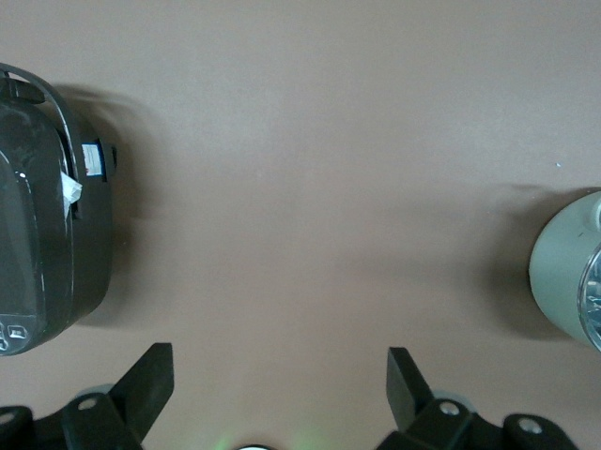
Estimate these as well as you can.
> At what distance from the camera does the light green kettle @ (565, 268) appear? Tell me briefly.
Around 49.8 centimeters.
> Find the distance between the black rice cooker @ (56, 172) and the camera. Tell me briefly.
About 45.3 centimeters.
